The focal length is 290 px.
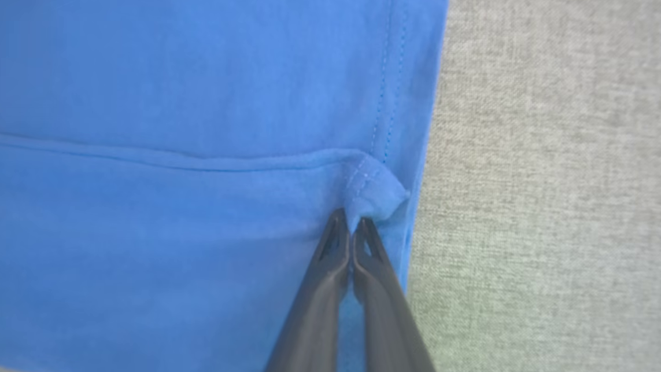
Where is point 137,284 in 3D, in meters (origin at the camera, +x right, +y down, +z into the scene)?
(-0.069, 0.035, 0.102)

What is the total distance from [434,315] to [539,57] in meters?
0.092

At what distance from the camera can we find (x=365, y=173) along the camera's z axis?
0.089m

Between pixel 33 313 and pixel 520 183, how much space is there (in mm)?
184

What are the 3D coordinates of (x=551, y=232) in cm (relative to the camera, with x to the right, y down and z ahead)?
(7.4, 1.6, 9.1)

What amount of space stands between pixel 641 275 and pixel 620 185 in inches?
1.29

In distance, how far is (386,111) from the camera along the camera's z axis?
0.090 m

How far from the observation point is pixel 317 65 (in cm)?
9.2

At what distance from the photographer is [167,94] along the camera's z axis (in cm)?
9.6

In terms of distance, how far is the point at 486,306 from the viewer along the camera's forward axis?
0.311 ft

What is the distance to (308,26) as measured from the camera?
0.091 m

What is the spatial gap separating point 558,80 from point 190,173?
0.406 feet

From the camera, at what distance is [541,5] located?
0.286 ft

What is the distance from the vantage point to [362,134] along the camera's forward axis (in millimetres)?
91

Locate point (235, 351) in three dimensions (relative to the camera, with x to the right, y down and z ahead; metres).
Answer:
(-0.034, 0.058, 0.100)

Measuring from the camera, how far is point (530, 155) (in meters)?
0.090

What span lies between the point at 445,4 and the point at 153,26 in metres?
0.095

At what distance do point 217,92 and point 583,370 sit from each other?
0.526ft
